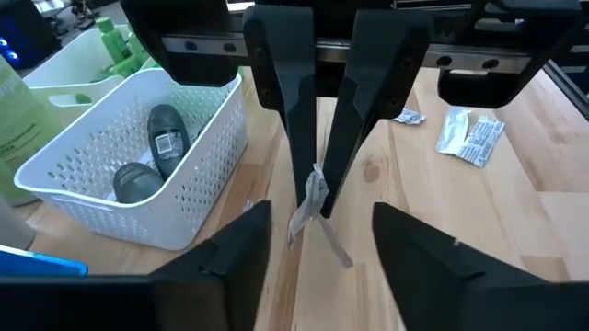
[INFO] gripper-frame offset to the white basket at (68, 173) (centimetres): left 24, then down 5, then forward 18
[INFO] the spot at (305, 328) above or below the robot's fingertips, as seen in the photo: below
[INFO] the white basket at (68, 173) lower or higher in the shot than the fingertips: higher
